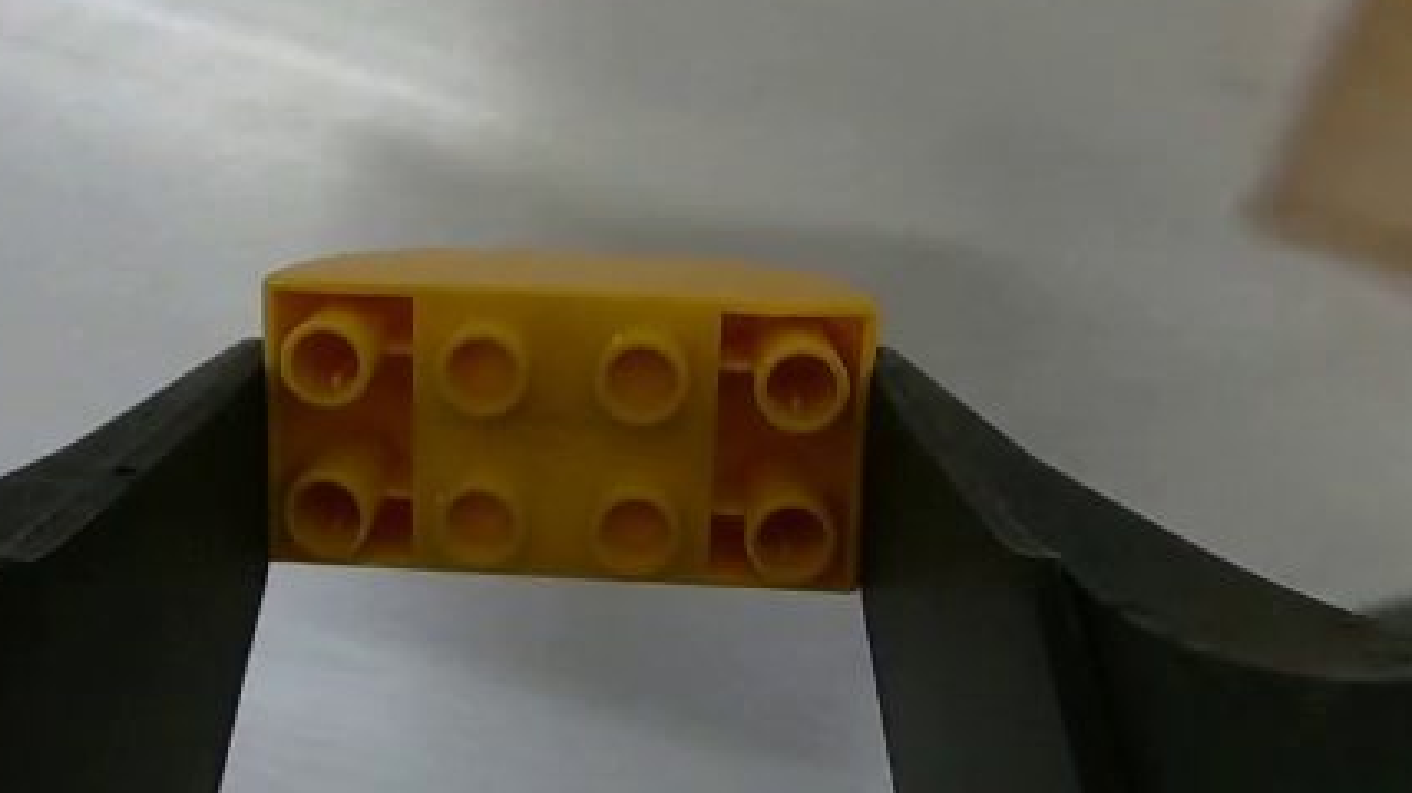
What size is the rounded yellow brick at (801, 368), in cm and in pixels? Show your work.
True size ≈ 1.0 cm
Opposite edges: (801, 328), (801, 431)
Size in pixels = 431 - 328 = 103 px
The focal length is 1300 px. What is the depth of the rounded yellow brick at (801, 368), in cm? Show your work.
Distance = focal length × true size / size in pixels = 1300 × 1.0 / 103 = 12.6 cm
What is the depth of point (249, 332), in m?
0.210
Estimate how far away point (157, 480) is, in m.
0.106
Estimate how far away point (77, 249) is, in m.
0.208
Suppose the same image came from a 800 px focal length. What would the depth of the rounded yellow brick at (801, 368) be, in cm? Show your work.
Distance = focal length × true size / size in pixels = 800 × 1.0 / 103 = 7.8 cm
